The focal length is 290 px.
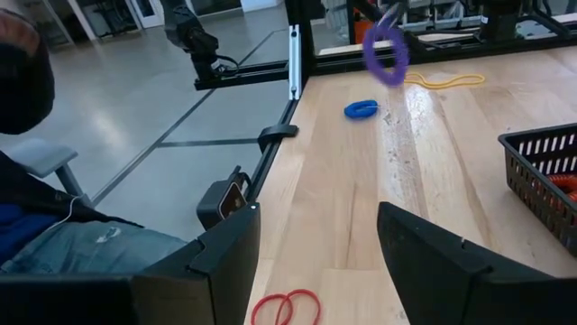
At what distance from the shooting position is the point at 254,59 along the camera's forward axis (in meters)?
3.53

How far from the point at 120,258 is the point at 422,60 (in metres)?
0.74

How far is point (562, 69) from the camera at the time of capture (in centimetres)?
43.9

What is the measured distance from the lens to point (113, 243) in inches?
25.32

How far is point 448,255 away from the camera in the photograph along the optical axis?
0.07 m

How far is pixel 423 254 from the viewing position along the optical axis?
0.246 feet

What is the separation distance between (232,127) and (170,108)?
1.05 m

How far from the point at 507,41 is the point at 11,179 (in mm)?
1027

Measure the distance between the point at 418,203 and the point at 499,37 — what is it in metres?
0.43

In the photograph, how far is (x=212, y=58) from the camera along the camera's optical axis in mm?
674

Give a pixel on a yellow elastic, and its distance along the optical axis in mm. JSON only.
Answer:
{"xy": [443, 81], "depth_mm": 486}

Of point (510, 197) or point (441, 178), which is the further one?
point (441, 178)

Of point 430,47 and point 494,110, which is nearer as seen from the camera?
point 494,110

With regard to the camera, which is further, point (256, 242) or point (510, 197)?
point (510, 197)

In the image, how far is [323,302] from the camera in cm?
22.9

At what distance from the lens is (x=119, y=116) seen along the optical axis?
124.16 inches

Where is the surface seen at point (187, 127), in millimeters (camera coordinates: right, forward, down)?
(-898, 2567, -318)

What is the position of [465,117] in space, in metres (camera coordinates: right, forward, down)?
(0.237, 0.391, -0.062)
